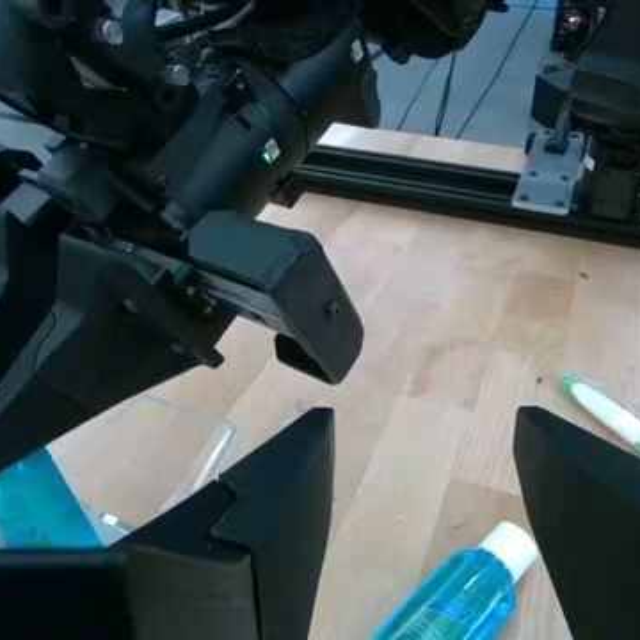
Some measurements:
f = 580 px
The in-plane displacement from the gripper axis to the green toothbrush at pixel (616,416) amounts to 13.2 cm to the right and 10.8 cm down.
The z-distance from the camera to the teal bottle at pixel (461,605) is 24.2 cm.
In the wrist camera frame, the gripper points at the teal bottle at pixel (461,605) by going down.
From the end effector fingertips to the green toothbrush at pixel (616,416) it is 26.2 cm.
